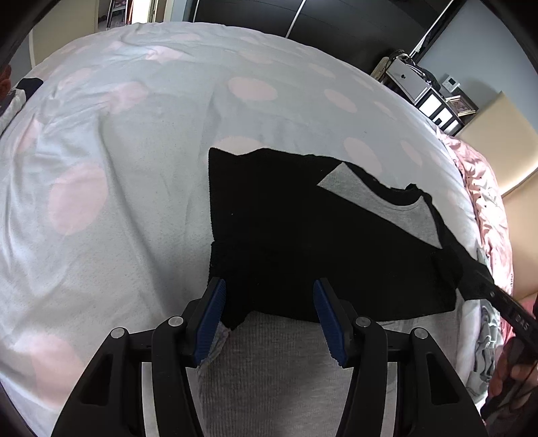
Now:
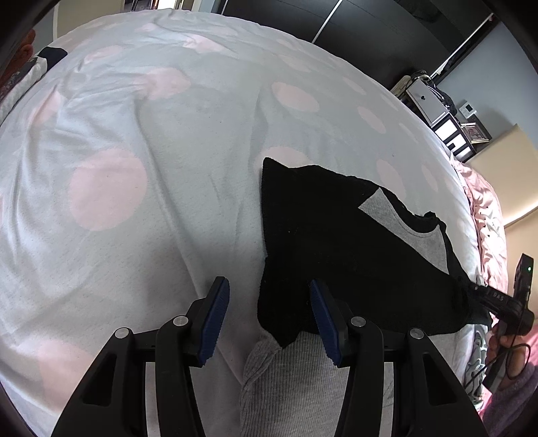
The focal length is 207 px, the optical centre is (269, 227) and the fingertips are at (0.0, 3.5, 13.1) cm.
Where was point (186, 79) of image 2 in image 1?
[145, 90]
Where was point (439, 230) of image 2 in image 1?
[423, 201]
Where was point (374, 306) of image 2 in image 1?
[346, 286]
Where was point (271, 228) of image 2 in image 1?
[217, 214]
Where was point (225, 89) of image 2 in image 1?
[180, 93]
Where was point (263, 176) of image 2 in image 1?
[209, 166]
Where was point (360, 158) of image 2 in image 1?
[324, 138]
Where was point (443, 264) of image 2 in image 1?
[433, 238]
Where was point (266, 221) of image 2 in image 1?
[212, 207]
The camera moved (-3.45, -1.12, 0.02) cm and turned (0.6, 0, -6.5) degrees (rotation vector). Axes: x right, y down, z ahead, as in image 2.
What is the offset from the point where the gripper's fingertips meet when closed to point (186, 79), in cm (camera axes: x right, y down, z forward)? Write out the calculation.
In image 1: (145, 90)
Lens distortion: too large to triangulate
Depth ≈ 15.6 cm
Right of the camera ≈ -8.3 cm
Down from the camera ≈ -14.9 cm
From the fingertips = (right, down, depth) - fingertips = (-8.3, -14.9, 15.6) - (0.0, 3.5, 13.1) = (-8.3, -18.4, 2.5) cm
Between the fingers? no
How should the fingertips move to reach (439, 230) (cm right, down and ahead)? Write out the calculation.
In image 1: (423, 201)
Lens distortion: too large to triangulate
Depth ≈ 21.9 cm
Right of the camera ≈ 23.9 cm
Down from the camera ≈ 0.4 cm
From the fingertips = (right, down, depth) - fingertips = (23.9, 0.4, 21.9) - (0.0, 3.5, 13.1) = (23.9, -3.1, 8.8) cm
Between the fingers? no
